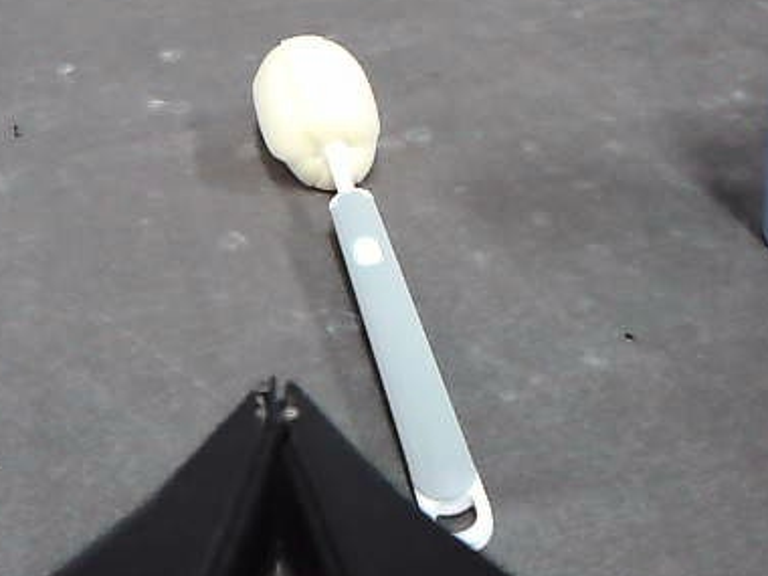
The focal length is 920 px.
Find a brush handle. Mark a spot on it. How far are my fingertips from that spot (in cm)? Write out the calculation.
Where the fingertips would meet: pixel (283, 450), depth ≈ 12.3 cm
Brush handle: pixel (447, 486), depth ≈ 25.5 cm
Ahead = object depth - fingertip depth = 25.5 - 12.3 = 13.2 cm
Right of the fingertips ≈ 4.7 cm
Down from the fingertips ≈ 4.2 cm
Distance = √(ahead² + right² + down²) = √(13.2² + 4.7² + 4.2²) = 14.6 cm
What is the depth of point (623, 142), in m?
0.439
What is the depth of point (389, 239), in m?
0.380
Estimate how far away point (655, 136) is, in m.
0.441
